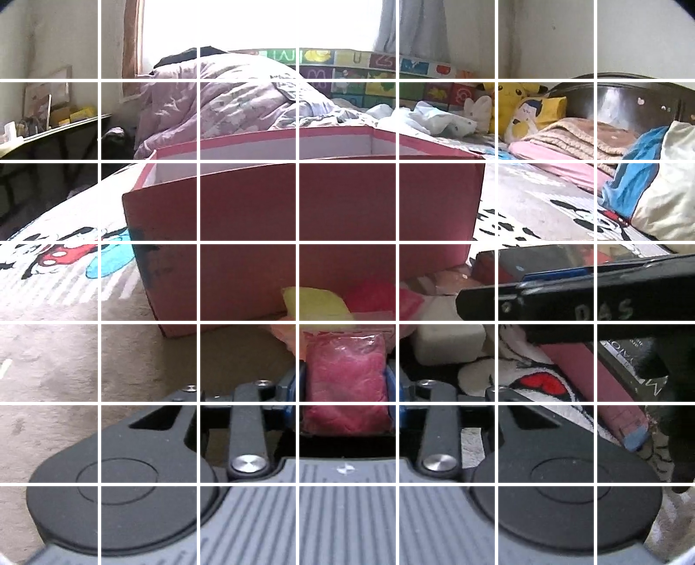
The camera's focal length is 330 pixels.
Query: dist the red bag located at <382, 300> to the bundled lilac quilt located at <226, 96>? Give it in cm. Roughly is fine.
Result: 107 cm
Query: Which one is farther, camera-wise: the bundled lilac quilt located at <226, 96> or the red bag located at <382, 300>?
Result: The bundled lilac quilt
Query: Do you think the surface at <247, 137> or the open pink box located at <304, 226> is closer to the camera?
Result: The open pink box located at <304, 226>
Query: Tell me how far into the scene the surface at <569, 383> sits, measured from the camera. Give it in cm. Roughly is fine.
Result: 17 cm
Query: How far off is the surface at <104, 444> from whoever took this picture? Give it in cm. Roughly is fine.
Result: 5 cm
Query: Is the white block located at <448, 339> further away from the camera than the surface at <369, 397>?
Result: Yes
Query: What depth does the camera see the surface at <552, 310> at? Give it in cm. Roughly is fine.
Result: 9 cm
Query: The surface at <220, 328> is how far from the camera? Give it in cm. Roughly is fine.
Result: 21 cm
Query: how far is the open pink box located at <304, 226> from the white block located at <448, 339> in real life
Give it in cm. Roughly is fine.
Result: 11 cm
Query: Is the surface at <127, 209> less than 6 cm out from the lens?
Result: No
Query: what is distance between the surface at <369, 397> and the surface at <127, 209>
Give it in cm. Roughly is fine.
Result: 16 cm
